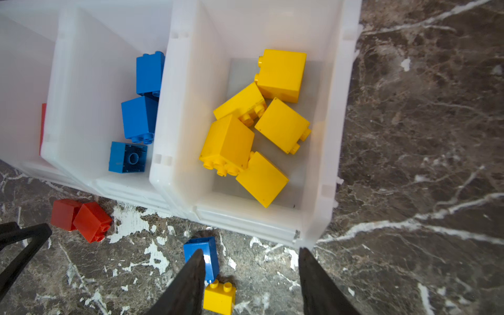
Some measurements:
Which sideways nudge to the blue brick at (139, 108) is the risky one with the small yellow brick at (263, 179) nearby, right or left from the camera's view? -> Right
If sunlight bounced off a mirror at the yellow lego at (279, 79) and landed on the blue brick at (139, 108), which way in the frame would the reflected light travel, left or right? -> Left
